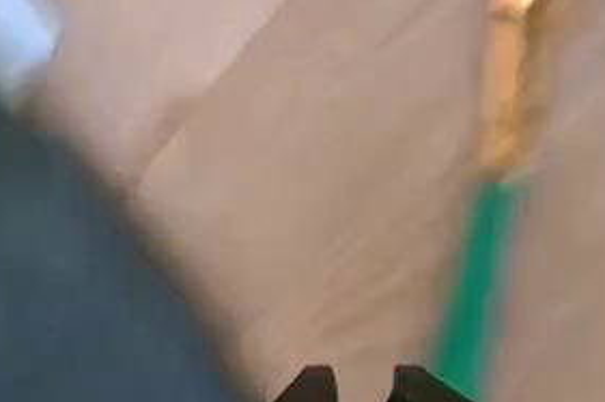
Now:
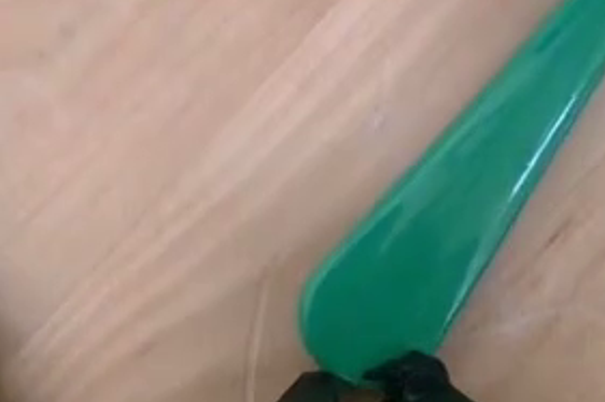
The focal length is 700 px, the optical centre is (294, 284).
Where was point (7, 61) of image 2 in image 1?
[233, 148]
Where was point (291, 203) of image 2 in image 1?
[421, 230]
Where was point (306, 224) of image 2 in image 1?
[431, 243]
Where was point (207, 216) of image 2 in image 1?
[368, 240]
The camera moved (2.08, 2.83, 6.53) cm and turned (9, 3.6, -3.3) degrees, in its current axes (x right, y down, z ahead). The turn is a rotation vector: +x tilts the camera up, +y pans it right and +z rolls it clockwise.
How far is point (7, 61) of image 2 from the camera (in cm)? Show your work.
Match in image 1: (233, 148)
Lens distortion: small
With the camera's turn undone = (233, 148) rotated by (-9, -3.6, 3.3) degrees = (195, 255)
Disparity in y = 255 − 61 = 194 px
Pixels from centre = 255 − 284 = -29 px
Depth = (focal length × move down − pixels from centre × move ahead) / disparity = (700 × 2.83 − (-29) × 6.53) / 194 = (1981 − (-189.37)) / 194 = 2170.37 / 194 = 11.2 cm
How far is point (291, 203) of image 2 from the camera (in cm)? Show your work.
Match in image 1: (421, 230)
Lens distortion: small
With the camera's turn undone = (421, 230) rotated by (-9, -3.6, 3.3) degrees = (376, 346)
Disparity in y = 346 − 203 = 143 px
Pixels from centre = 346 − 284 = 62 px
Depth = (focal length × move down − pixels from centre × move ahead) / disparity = (700 × 2.83 − 62 × 6.53) / 143 = (1981 − 404.86) / 143 = 1576.14 / 143 = 11.0 cm
